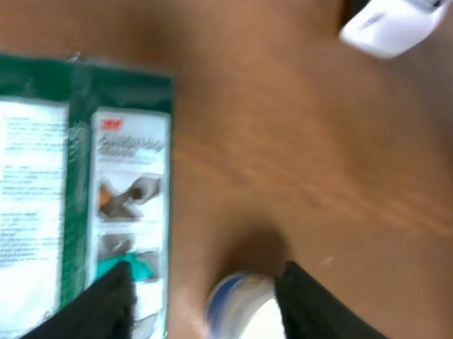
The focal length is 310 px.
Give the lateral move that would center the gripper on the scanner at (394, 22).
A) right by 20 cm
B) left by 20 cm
A)
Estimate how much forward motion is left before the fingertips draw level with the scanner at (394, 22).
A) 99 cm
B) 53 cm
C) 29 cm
C)
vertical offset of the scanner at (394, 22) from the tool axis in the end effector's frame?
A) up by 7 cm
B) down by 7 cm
A)
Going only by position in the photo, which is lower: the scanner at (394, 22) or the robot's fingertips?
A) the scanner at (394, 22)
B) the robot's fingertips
B)
